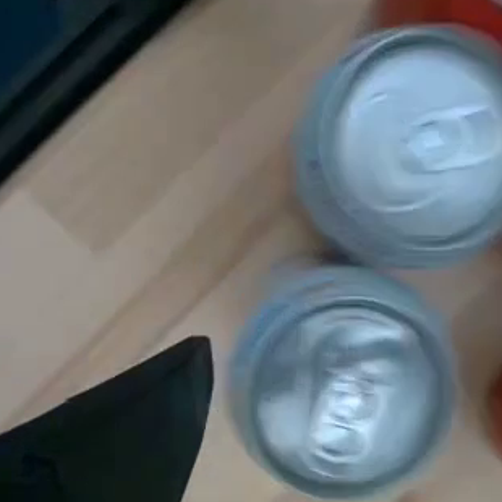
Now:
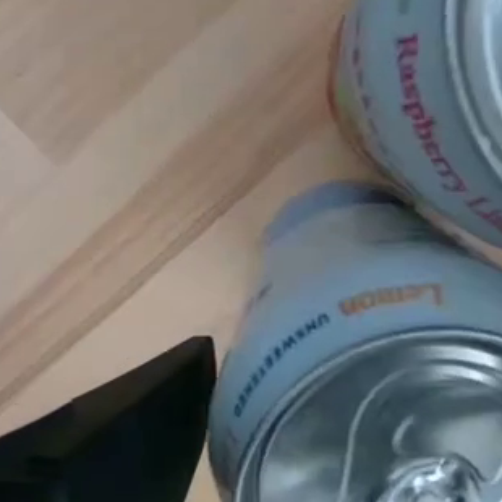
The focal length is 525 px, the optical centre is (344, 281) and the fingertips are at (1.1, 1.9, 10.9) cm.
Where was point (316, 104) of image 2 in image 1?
[280, 203]
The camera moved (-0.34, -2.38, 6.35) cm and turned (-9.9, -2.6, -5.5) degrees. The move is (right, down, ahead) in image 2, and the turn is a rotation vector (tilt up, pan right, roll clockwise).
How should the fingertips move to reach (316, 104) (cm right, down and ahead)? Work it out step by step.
Match in image 1: (280, 203)
Lens distortion: small
With the camera's turn undone = (280, 203) rotated by (9.9, 2.6, 5.5) degrees = (314, 103)
Parallax in x = 314 - 316 = -2 px, too small to triangulate
Depth: about 17.1 cm
Right of the camera = (x - centre x) * depth / focal length = (316 - 344) * 17.1 / 525 = -0.9 cm
Down from the camera = (y - centre y) * depth / focal length = (104 - 281) * 17.1 / 525 = -5.8 cm
From the fingertips = (right, down, depth) - fingertips = (-0.9, -5.8, 17.1) - (1.1, 1.9, 10.9) = (-2.0, -7.7, 6.2) cm
Between the fingers? no
